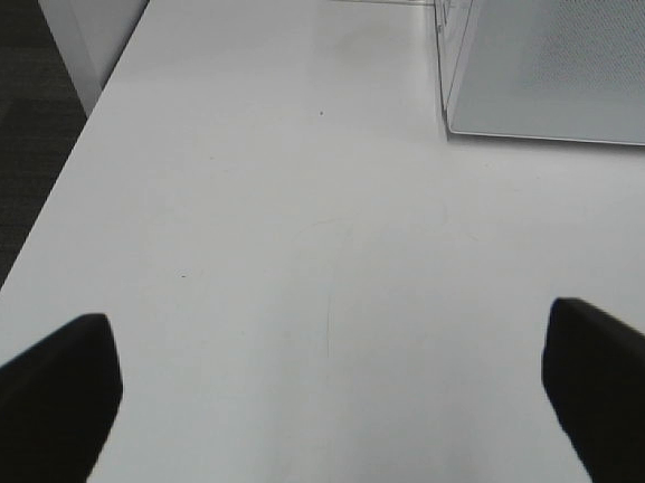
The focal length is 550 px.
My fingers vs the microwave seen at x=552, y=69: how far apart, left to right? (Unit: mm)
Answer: Right: 186 mm
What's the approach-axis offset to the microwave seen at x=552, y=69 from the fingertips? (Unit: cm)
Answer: Approximately 37.4 cm
